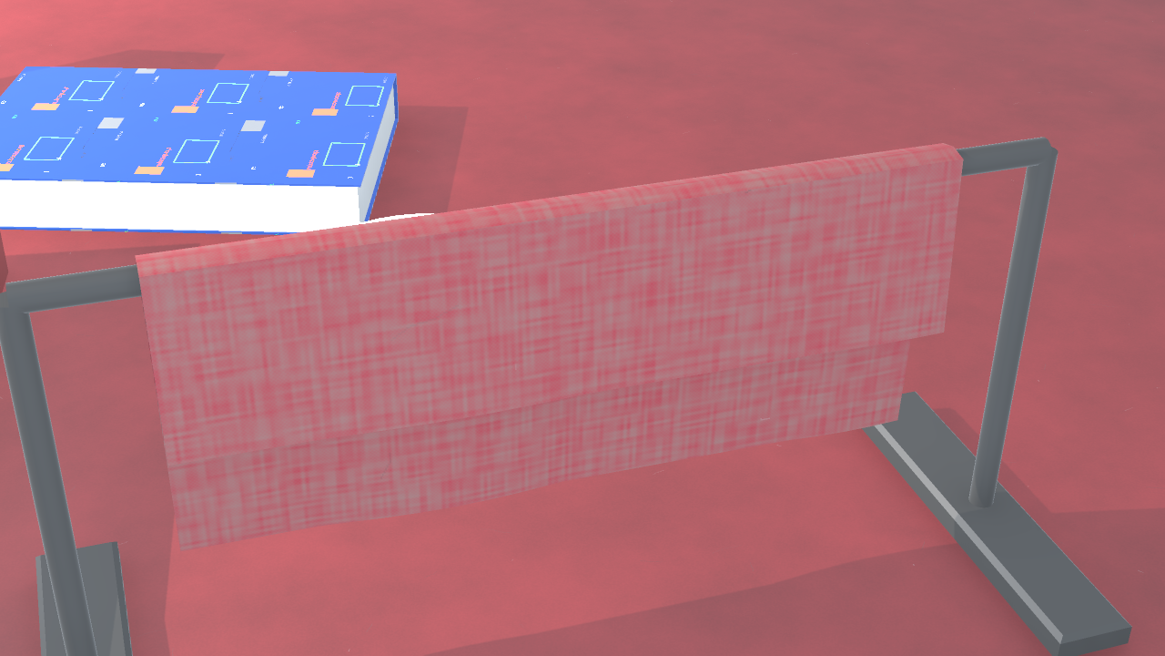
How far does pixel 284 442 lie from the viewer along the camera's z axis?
0.497 m

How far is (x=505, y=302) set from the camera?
49.8 centimetres

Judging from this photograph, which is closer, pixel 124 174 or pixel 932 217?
pixel 932 217

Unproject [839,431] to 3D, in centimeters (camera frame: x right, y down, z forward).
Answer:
(9.8, 3.9, 59.8)

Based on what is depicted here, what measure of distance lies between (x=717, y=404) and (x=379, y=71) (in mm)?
533

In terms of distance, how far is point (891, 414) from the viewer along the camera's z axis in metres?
0.603

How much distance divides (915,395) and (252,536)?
11.95 inches

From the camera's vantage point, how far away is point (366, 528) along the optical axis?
627 mm

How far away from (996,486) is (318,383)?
292 mm

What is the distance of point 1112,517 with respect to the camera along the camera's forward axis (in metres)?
0.639

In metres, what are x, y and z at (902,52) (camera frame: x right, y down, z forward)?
(0.218, -0.188, 1.073)

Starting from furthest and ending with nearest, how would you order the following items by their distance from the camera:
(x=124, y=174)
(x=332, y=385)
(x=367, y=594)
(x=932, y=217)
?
(x=124, y=174) > (x=367, y=594) > (x=932, y=217) > (x=332, y=385)

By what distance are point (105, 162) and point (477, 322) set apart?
16.45 inches

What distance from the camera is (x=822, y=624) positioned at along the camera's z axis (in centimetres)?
58.2

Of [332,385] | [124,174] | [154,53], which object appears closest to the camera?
[332,385]

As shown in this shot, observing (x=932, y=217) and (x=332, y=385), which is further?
(x=932, y=217)

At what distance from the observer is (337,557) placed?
61.2 cm

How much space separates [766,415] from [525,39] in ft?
1.847

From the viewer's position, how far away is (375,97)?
0.919 meters

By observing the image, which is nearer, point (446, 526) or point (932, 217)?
point (932, 217)

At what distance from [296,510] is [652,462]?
130 millimetres

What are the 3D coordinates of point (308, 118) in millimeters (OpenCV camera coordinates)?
(-156, -119, 893)

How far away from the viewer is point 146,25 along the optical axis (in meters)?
1.100
